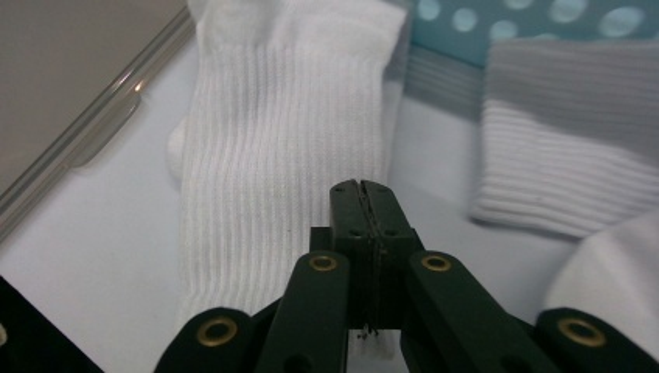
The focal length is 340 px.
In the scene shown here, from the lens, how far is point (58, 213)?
136 millimetres

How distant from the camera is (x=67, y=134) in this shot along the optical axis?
15.2cm

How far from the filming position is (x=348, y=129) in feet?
0.384

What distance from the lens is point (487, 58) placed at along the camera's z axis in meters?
0.138

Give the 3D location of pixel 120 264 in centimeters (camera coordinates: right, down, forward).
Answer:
(-7.7, 2.9, 12.5)

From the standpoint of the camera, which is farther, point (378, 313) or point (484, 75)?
point (484, 75)

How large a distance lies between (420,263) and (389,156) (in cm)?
5.4

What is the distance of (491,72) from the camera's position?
0.426 feet

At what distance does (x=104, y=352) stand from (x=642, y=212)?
0.188 metres

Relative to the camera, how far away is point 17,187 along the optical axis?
143 millimetres

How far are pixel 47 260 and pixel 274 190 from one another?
3.80 inches

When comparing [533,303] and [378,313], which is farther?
[533,303]

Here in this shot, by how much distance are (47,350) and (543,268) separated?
0.170m

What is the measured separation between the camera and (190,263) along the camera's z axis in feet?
0.338

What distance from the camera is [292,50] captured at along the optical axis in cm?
13.0

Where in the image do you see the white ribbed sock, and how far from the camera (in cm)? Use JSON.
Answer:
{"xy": [280, 148], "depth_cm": 11.2}

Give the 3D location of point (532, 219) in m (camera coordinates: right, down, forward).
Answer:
(0.071, 0.012, 0.117)

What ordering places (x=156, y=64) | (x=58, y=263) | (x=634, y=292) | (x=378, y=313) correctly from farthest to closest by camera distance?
(x=156, y=64) > (x=58, y=263) > (x=634, y=292) > (x=378, y=313)
